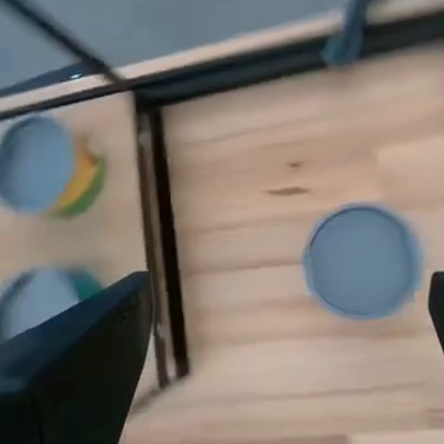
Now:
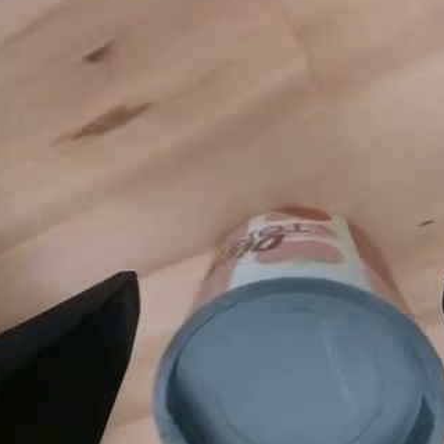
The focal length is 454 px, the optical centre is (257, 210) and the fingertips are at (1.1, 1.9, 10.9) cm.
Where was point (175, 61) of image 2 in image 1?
[327, 177]
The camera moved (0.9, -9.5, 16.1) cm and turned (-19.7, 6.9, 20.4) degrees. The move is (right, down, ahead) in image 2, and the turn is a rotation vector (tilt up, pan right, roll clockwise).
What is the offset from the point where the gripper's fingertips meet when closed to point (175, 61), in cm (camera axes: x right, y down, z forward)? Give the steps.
Same point in image 1: (327, 177)
Lens distortion: small
Without the rotation = (327, 177) rotated by (19.7, -6.9, -20.4) degrees = (230, -2)
Parallax in y = -2 - 61 = -63 px
Pixels from centre = -2 - 210 = -212 px
Depth = (focal length * move down - pixels from centre * move ahead) / parallax = (454 * (-9.5) - (-212) * 16.1) / (-63) = (-4313 - (-3413.2)) / (-63) = -899.8 / (-63) = 14.3 cm
Right of the camera = (x - centre x) * depth / focal length = (175 - 257) * 14.3 / 454 = -2.6 cm
Down from the camera = (y - centre y) * depth / focal length = (61 - 210) * 14.3 / 454 = -4.7 cm
From the fingertips = (right, down, depth) - fingertips = (-2.6, -4.7, 14.3) - (1.1, 1.9, 10.9) = (-3.7, -6.6, 3.4) cm
Between the fingers? no
